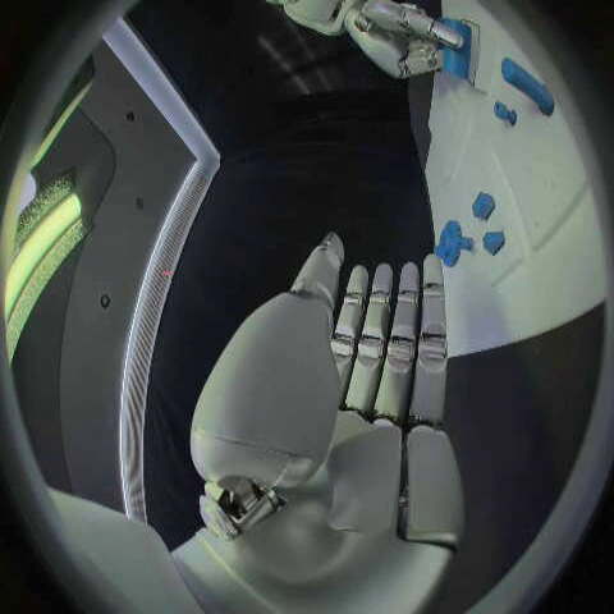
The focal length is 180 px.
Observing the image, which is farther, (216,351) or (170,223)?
(170,223)

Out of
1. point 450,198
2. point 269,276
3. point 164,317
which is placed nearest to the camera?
point 450,198

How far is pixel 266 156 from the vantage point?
3.363 ft

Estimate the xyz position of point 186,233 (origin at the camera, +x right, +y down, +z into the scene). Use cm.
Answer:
(-103.0, -49.3, 119.6)

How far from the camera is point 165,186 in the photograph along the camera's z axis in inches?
38.07

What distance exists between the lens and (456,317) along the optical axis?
7.66 inches

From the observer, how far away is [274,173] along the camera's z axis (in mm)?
922

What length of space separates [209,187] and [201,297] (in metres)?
1.03

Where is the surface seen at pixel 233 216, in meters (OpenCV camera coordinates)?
(-0.467, -0.448, 0.968)

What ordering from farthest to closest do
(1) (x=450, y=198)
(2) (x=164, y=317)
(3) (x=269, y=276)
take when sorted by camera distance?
(2) (x=164, y=317)
(3) (x=269, y=276)
(1) (x=450, y=198)

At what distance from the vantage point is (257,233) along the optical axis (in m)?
0.83

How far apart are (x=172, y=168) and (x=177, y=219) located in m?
0.36

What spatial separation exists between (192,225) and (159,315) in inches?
25.67

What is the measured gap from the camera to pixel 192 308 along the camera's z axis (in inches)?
34.97

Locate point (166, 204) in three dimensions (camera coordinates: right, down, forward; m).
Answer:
(-1.134, -0.659, 1.016)

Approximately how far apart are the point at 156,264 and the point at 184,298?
16.70 inches

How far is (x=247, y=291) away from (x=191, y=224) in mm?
1016

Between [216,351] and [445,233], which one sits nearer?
[445,233]

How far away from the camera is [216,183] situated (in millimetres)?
1261

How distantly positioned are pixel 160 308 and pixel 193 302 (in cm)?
45.2

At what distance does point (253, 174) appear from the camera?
1019mm

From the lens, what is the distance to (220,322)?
0.77 meters
